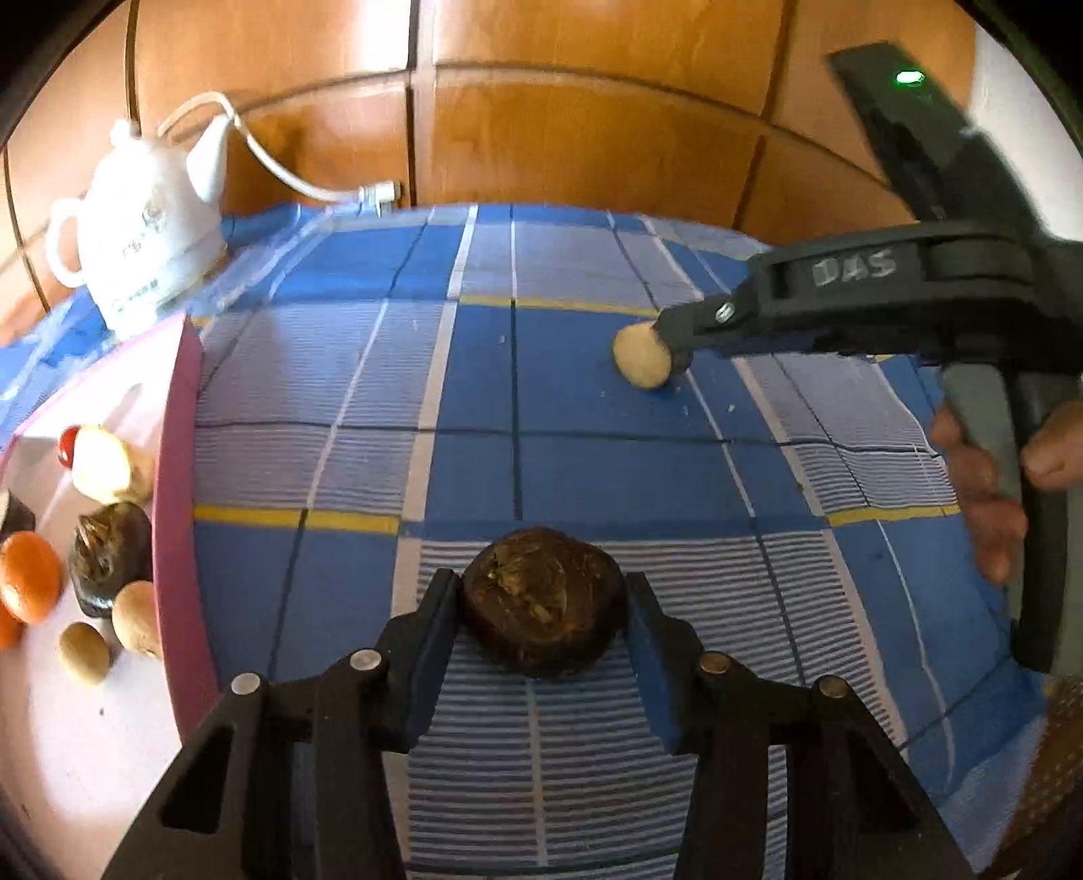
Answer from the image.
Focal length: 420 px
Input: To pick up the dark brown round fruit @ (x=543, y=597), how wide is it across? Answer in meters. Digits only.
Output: 0.042
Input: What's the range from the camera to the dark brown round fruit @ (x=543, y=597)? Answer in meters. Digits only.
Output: 0.103
